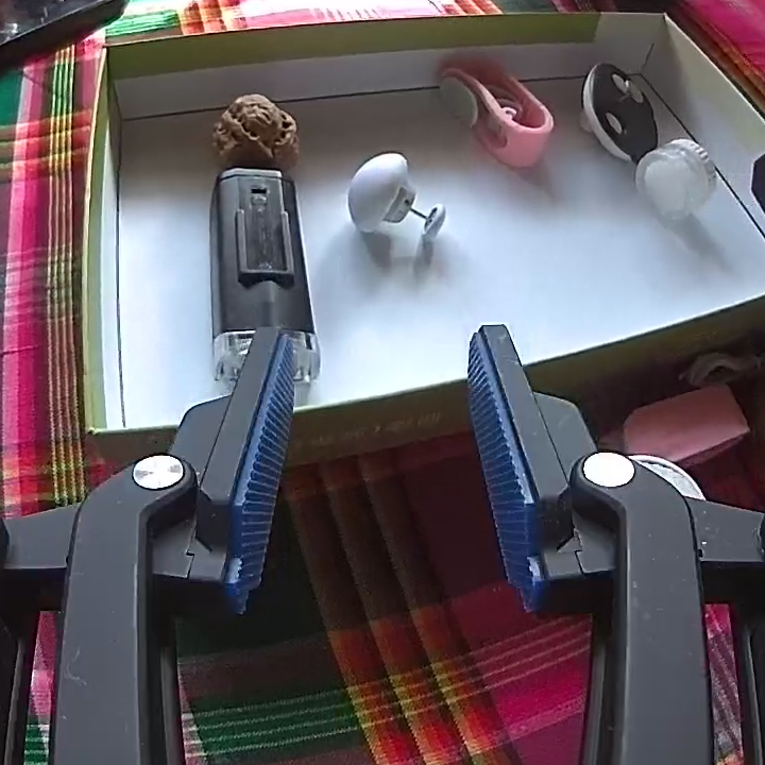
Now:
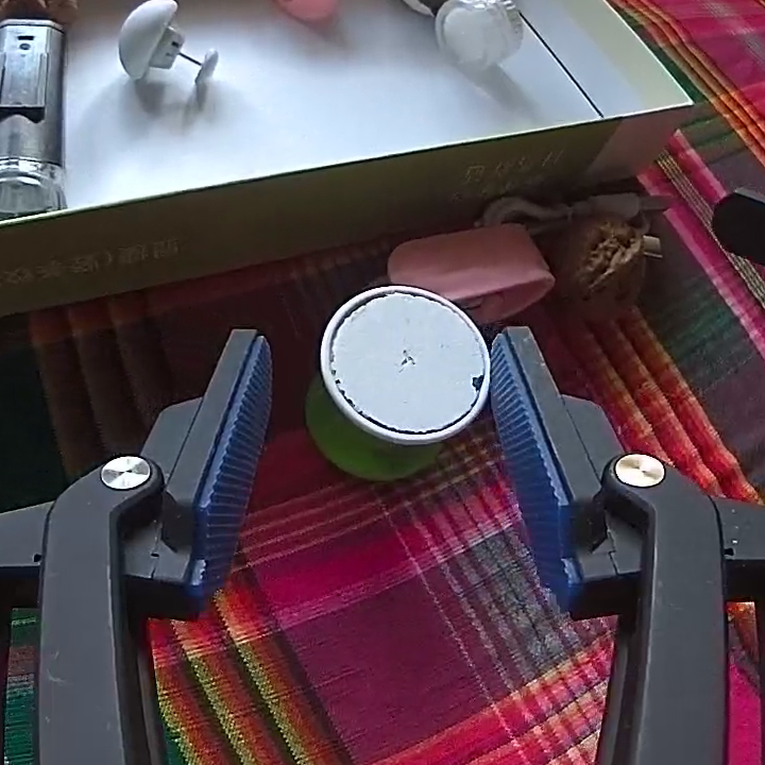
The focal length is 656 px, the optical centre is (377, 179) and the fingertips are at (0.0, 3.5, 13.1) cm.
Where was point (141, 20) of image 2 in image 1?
[375, 179]
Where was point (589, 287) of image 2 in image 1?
out of view
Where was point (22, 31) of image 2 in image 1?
[254, 183]
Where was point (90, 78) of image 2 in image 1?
[318, 228]
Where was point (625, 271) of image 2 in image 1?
out of view
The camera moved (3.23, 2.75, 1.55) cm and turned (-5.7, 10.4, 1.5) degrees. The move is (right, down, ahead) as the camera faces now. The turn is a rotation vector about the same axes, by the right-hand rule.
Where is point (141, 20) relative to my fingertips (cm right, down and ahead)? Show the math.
Match in image 1: (375, 179)
Lens distortion: too large to triangulate
Estimated depth ~ 17.8 cm
Right of the camera ~ -6.9 cm
Down from the camera ~ -4.6 cm
From the fingertips = (right, down, depth) - fingertips = (-6.9, -4.6, 17.8) - (0.0, 3.5, 13.1) = (-6.9, -8.1, 4.7) cm
Would the fingertips close on that exact spot? no
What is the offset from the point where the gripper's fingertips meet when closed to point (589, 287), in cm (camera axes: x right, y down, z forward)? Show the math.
Match in image 1: out of view, so can't triangulate
Estimated depth ~ 16.0 cm
Right of the camera ~ 5.4 cm
Down from the camera ~ 2.7 cm
From the fingertips = (right, down, depth) - fingertips = (5.4, 2.7, 16.0) - (0.0, 3.5, 13.1) = (5.4, -0.8, 2.9) cm
Would the fingertips close on that exact spot? no
